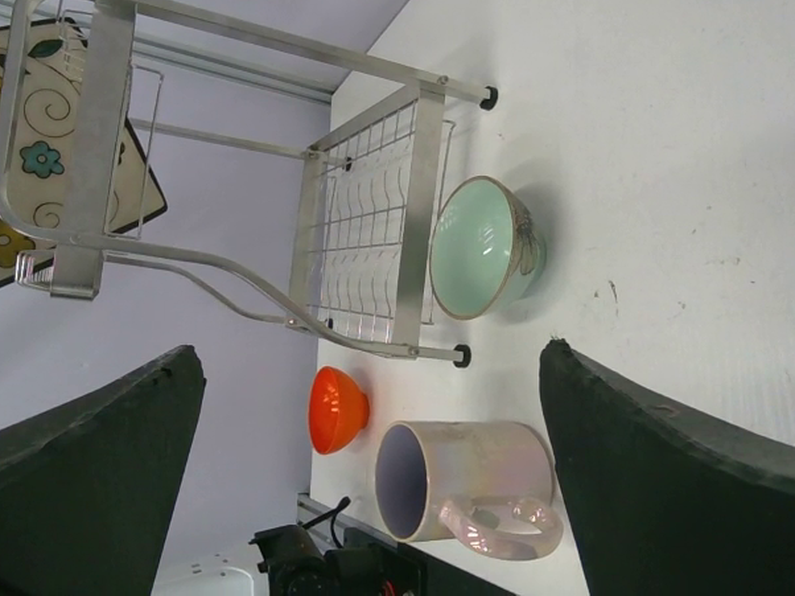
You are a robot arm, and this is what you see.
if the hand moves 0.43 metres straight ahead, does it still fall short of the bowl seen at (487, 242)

no

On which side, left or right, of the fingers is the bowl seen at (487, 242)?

right

